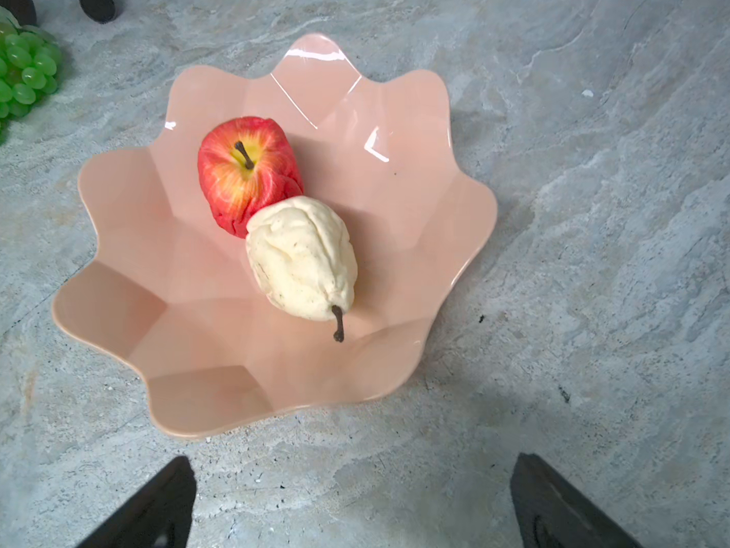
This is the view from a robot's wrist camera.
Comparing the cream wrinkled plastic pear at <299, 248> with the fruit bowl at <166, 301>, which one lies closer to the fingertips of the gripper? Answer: The cream wrinkled plastic pear.
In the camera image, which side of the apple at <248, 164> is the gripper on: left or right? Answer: Right.
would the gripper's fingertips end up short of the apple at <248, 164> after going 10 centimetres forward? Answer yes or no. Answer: Yes.
